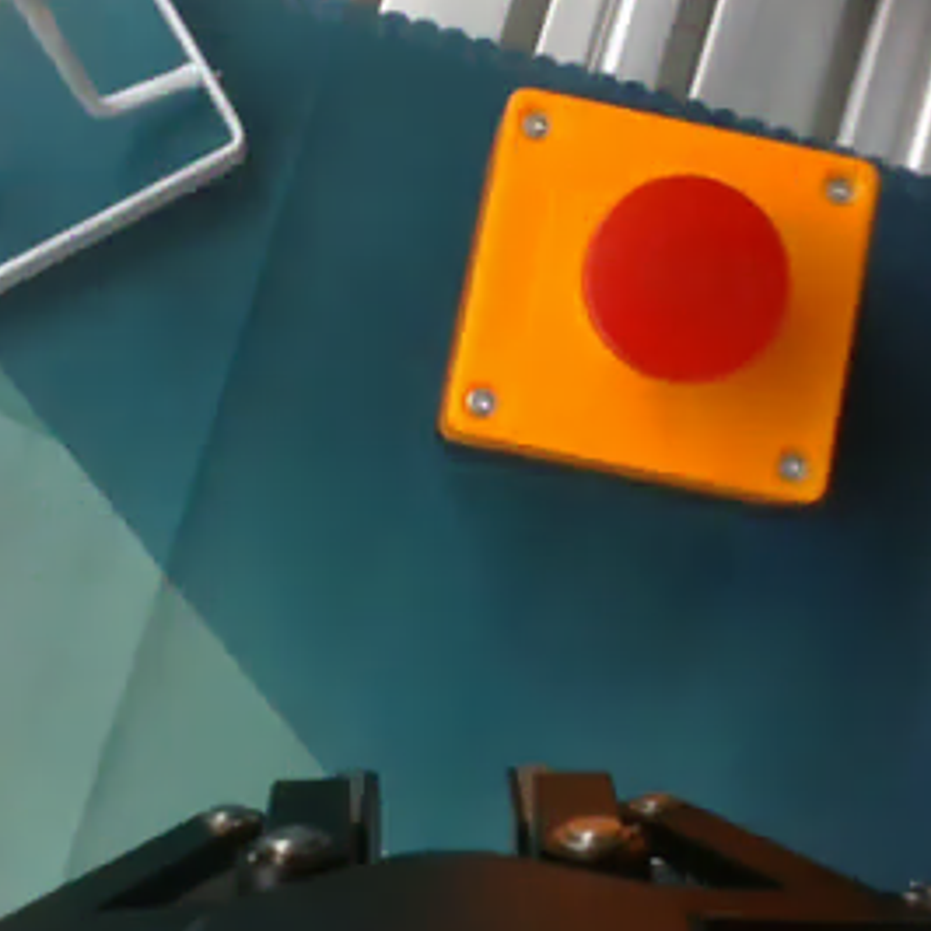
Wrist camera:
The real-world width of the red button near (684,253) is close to 4cm.
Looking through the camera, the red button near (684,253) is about 29cm away.
